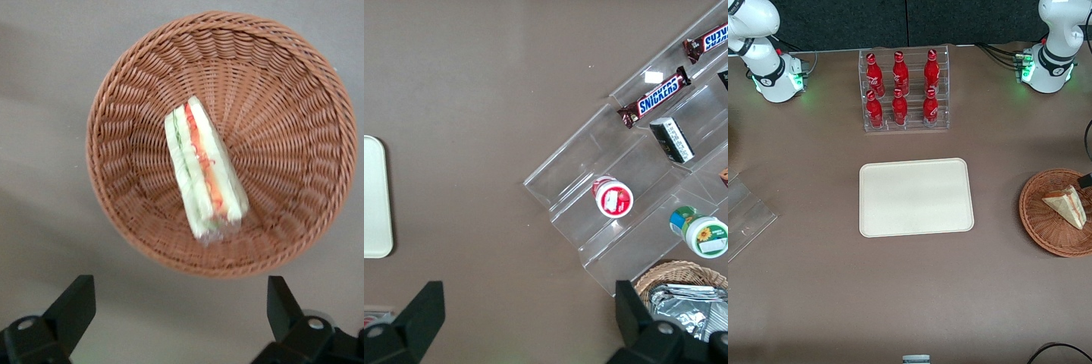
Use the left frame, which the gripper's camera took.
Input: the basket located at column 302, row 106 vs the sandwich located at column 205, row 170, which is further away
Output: The basket.
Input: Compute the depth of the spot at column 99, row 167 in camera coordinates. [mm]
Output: 341 millimeters.
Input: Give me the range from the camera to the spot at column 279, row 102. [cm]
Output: 33.0 centimeters.
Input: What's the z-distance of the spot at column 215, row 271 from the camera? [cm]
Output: 35.8 centimeters.
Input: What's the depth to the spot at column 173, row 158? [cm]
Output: 30.7 centimeters.
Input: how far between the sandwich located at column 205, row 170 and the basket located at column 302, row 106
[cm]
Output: 14.5 centimeters.
